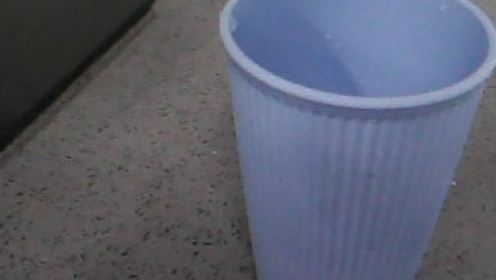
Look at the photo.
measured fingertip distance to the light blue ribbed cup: 0.08 metres
